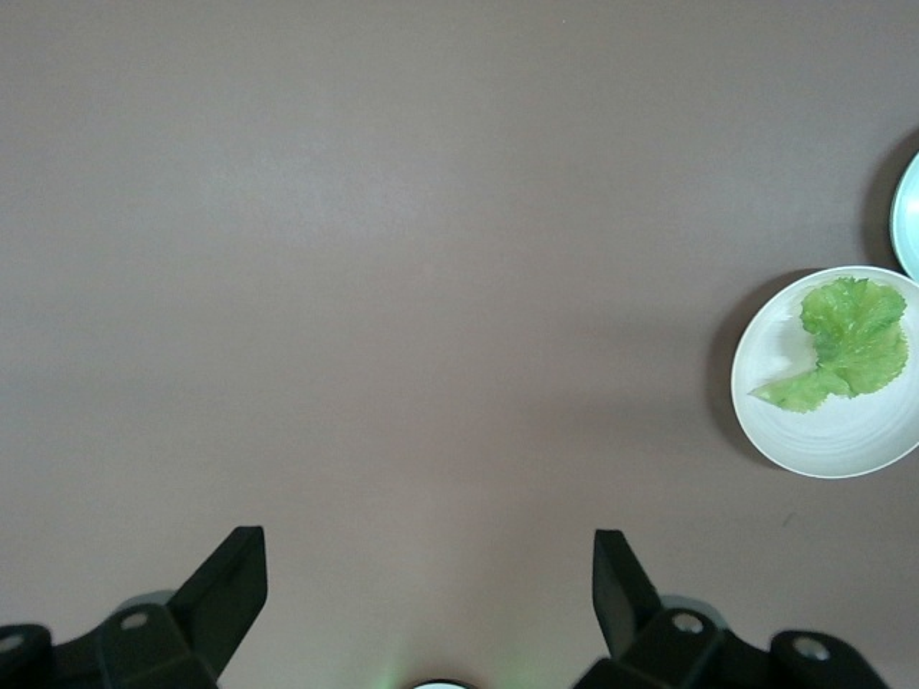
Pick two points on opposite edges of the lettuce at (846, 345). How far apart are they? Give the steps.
Physical size ~ 14.1 cm
Endpoints: (811, 409), (880, 286)
Size in the image = sqrt((880 - 811)**2 + (409 - 286)**2) = 141 px
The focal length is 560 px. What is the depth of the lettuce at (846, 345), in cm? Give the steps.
Depth = focal length * physical size / size in the image = 560 * 14.1 / 141 = 56.0 cm
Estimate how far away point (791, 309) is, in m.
0.58
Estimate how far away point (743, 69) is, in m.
0.55
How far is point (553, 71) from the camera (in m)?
0.56
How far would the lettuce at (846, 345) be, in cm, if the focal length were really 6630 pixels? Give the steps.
Depth = focal length * physical size / size in the image = 6630 * 14.1 / 141 = 663.0 cm
